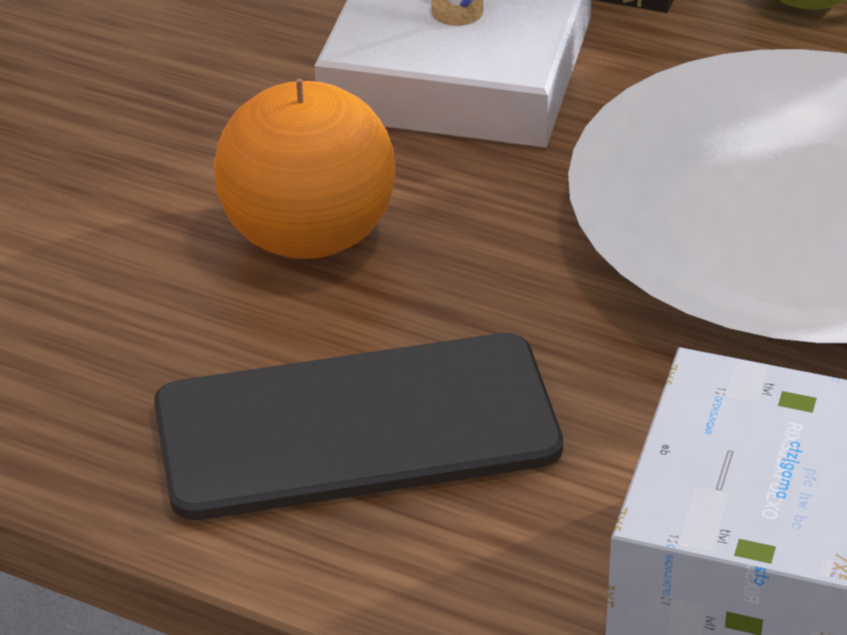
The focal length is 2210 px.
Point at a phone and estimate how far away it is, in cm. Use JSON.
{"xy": [354, 425], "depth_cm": 81.9}
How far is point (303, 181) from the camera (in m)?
0.861
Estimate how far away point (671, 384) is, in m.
0.747
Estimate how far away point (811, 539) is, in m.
0.692
